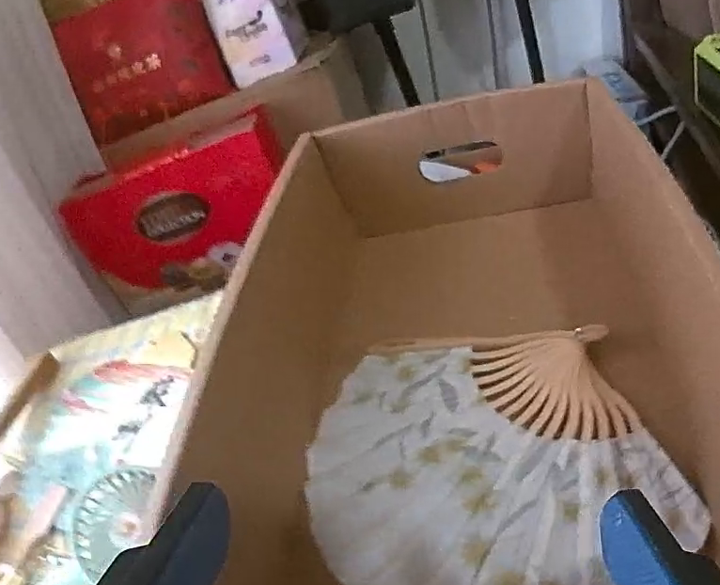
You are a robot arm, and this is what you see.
Q1. Point x=700, y=150 is further than point x=646, y=312 by how much?
A1. That's about 27.3 centimeters.

Q2. please estimate depth for point x=336, y=282
A2. The camera is 43.5 centimeters from point x=336, y=282.

Q3. whether point x=289, y=577 is farther from the viewer than point x=533, y=237
True or false?
A3. false

Q4. So how far away from us is point x=86, y=562 in this picture?
A4. 28.5 centimeters or so.

Q5. What's the range from the camera to point x=452, y=524?
A5. It's 26.9 centimeters away.

